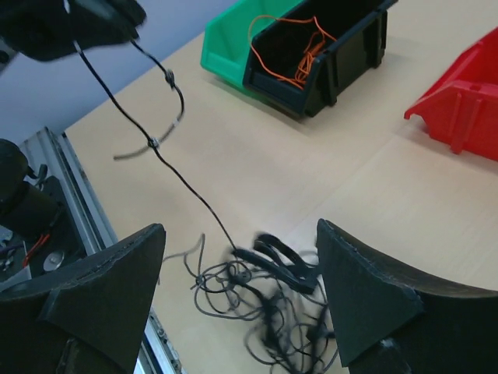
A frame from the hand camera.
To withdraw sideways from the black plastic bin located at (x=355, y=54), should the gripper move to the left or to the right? left
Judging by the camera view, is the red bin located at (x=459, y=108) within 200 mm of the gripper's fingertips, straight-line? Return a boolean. false
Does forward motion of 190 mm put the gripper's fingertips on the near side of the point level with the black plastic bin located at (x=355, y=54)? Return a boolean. true
